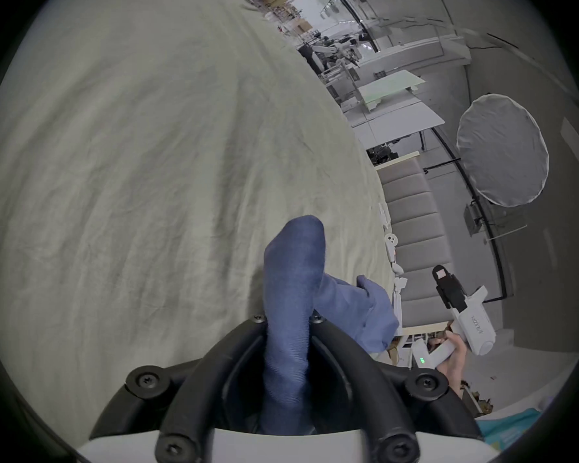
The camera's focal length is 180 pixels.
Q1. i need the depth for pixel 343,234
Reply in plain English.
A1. I'd say 12.9 inches.

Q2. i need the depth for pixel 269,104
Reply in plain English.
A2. I'd say 8.8 inches.

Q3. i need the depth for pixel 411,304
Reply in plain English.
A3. I'd say 32.4 inches.

